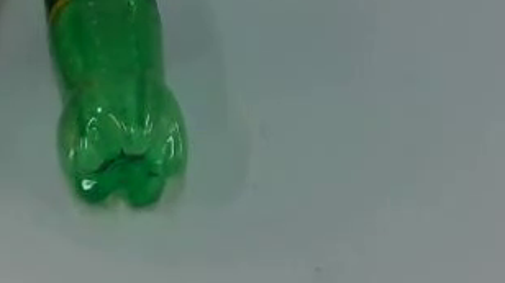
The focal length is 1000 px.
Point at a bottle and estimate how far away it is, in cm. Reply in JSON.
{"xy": [123, 138], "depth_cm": 45.7}
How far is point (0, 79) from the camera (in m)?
0.544
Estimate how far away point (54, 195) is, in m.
0.492
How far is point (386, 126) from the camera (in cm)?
51.9
